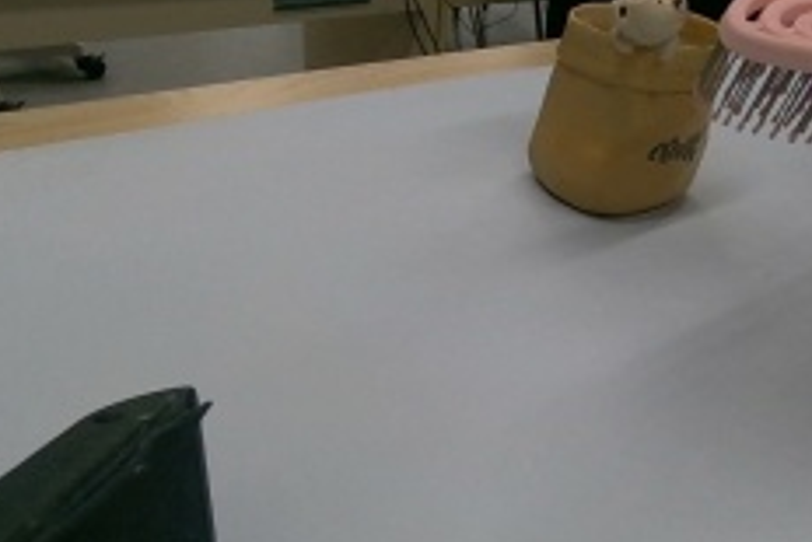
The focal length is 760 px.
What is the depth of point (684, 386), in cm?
26.6
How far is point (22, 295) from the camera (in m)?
0.261
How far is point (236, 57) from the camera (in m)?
2.112
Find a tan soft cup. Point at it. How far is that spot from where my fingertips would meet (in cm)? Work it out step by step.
Where the fingertips would meet: at (559, 418), depth: about 11.4 cm
Tan soft cup: at (621, 134), depth: about 32.9 cm
Forward = object depth - fingertip depth = 32.9 - 11.4 = 21.5 cm
Right of the fingertips: about 4.5 cm
Down from the fingertips: about -10.9 cm
Total distance = sqrt(forward^2 + right^2 + down^2) = sqrt(21.5^2 + 4.5^2 + (-10.9)^2) = 24.5 cm
